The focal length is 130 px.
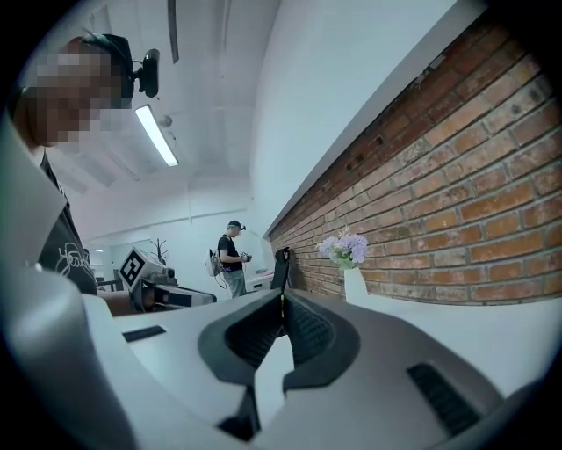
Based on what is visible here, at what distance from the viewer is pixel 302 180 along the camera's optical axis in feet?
2.53

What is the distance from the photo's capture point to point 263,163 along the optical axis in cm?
159.6

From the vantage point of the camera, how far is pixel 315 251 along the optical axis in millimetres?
1048

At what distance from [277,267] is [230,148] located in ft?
7.97

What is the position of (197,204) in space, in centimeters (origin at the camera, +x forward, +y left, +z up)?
(264.8, 189.4, 44.5)

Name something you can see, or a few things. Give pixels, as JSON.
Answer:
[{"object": "person", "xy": [233, 257]}]

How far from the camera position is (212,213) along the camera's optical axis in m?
2.70

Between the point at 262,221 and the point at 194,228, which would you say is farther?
the point at 194,228

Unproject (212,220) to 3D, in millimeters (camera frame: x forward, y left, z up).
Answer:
(2670, 1514, 89)

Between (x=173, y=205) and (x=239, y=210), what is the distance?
1.55m

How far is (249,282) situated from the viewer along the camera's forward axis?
1.76 m

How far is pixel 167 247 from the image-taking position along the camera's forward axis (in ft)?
7.43

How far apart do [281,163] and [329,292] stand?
1090 mm

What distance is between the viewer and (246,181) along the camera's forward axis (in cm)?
307.9

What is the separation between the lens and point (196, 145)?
2.04 metres

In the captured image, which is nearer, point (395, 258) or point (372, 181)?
point (395, 258)

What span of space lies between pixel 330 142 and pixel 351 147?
0.462 ft

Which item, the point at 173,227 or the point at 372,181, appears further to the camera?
the point at 173,227
